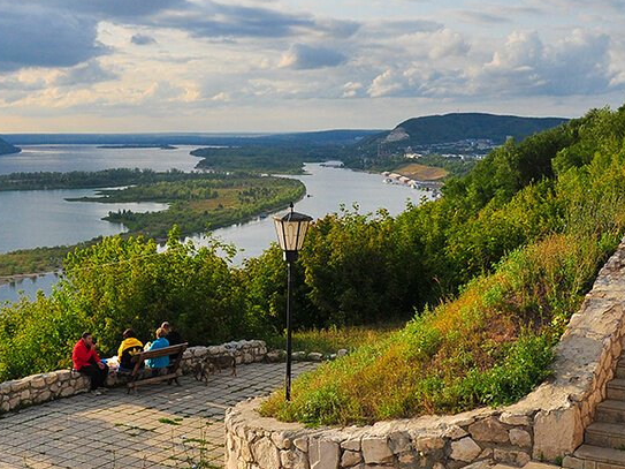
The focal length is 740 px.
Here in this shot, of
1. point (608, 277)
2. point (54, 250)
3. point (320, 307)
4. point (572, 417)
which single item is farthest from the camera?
point (54, 250)

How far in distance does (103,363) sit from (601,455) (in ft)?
23.8

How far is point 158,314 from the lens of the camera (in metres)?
13.3

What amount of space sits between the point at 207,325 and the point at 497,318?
7351 mm

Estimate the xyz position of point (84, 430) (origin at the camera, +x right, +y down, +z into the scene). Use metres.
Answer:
(-2.79, 2.37, 9.06)

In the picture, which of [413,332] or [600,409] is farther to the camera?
[413,332]

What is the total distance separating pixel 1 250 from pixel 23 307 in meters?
62.1

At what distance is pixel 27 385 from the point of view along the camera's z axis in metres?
10.1

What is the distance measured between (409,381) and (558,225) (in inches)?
297

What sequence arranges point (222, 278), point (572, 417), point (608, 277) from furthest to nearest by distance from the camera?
1. point (222, 278)
2. point (608, 277)
3. point (572, 417)

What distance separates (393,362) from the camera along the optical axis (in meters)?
7.70

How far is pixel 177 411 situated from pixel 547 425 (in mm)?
5367

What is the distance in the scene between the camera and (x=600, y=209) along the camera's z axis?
31.9 ft

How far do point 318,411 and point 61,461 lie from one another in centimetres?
293

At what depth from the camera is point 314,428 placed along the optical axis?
23.0 feet

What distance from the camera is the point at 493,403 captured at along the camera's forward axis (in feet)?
21.0

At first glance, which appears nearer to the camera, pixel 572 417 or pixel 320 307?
pixel 572 417

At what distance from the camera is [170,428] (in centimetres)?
919

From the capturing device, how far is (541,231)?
518 inches

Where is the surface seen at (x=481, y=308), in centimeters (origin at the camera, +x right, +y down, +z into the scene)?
(176, 76, 794)

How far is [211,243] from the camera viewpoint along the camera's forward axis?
15517mm

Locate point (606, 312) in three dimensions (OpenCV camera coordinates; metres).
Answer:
(2.70, 0.71, 7.08)

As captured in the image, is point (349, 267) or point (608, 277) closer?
point (608, 277)
